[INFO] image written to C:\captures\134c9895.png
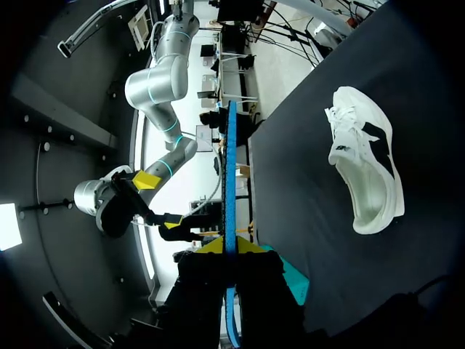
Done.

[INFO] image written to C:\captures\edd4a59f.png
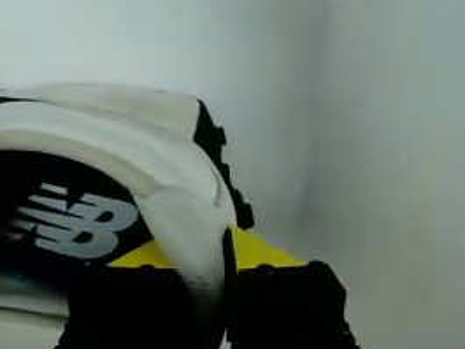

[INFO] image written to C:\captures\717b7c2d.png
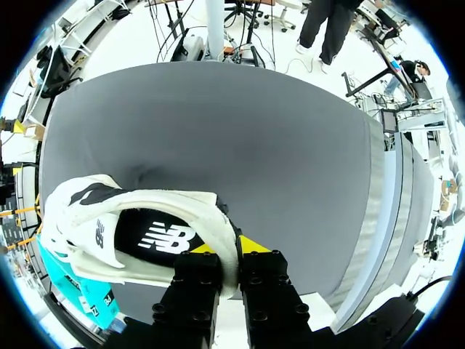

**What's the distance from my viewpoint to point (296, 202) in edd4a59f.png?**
0.20 metres.

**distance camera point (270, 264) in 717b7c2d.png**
0.08 metres.

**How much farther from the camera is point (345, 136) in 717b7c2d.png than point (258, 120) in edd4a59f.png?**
0.18 metres.

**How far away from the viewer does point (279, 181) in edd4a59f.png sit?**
0.20 metres.

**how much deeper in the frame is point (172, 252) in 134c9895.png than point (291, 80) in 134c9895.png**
1.50 metres.

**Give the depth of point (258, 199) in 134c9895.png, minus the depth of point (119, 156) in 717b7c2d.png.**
0.60 metres.

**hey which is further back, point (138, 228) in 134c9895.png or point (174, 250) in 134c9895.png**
Point (174, 250) in 134c9895.png.

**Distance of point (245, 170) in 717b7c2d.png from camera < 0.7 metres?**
Yep.

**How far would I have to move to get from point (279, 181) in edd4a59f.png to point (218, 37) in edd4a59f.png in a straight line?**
0.08 metres.

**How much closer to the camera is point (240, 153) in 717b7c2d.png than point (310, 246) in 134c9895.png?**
0.07 metres.

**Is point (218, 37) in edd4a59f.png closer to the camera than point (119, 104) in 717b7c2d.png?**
Yep.

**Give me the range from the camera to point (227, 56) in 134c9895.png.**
3.19 metres.

